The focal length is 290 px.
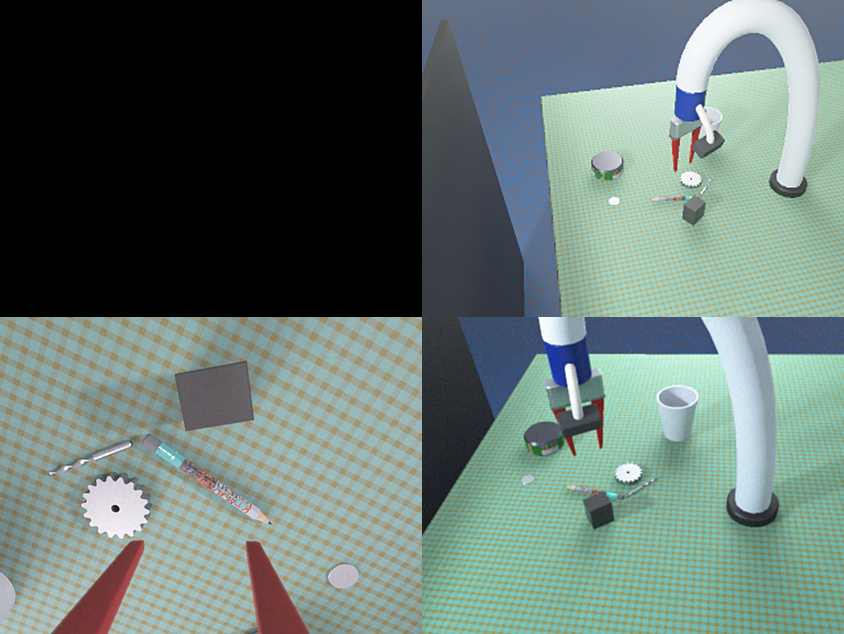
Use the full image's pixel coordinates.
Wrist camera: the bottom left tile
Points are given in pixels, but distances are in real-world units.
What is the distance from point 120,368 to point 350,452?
7.19 inches

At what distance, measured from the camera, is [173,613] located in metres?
0.28

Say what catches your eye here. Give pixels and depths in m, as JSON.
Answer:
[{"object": "block", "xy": [214, 396], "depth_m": 0.165}, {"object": "gear", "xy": [119, 495], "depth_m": 0.228}, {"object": "pencil", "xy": [203, 478], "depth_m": 0.224}, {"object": "coin", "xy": [343, 575], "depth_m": 0.257}]

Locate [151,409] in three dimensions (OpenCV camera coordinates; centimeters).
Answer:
(-4.5, -4.9, 21.7)

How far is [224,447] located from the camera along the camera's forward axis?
0.23 m

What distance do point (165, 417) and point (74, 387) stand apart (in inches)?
2.73

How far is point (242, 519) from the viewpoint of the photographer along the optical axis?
0.802 ft

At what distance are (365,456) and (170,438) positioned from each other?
0.15m

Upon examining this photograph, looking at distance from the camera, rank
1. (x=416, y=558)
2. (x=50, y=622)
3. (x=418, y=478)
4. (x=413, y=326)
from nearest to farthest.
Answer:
(x=413, y=326), (x=418, y=478), (x=416, y=558), (x=50, y=622)

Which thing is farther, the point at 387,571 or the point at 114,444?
the point at 387,571

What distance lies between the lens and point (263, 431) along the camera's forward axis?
220mm

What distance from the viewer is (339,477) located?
0.23 metres

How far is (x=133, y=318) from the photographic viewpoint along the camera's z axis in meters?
0.20

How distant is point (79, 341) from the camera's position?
20.3 cm

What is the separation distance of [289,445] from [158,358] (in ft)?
0.38

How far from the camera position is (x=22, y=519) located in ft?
0.83

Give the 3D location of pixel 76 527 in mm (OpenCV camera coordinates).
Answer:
(-117, 45, 253)

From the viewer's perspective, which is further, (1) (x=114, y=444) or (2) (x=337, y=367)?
(1) (x=114, y=444)
